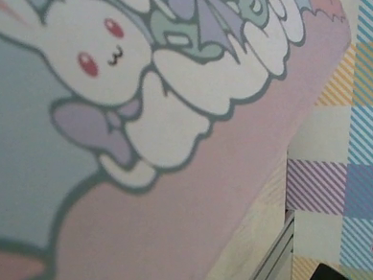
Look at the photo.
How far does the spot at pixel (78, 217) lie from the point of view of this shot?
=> 4.4 cm.
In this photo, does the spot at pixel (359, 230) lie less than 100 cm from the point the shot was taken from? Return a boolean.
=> True
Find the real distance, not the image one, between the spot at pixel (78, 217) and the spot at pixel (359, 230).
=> 64.5 cm.
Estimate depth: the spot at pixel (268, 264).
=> 52.7 cm.
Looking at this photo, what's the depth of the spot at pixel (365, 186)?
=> 58.9 cm.
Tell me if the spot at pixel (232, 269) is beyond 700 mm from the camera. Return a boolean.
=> False
